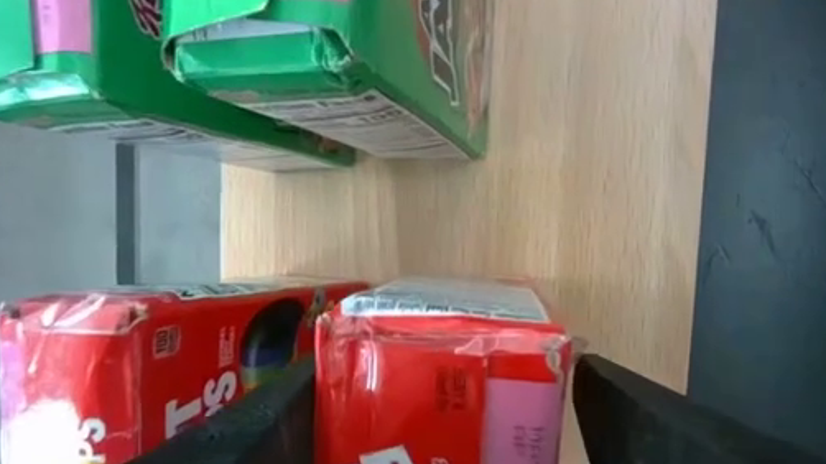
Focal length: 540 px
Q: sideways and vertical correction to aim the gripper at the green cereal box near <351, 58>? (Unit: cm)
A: Left 1.9 centimetres, then up 6.0 centimetres.
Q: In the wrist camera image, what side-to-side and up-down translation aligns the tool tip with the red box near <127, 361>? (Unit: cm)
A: Left 6.8 centimetres, then up 0.3 centimetres.
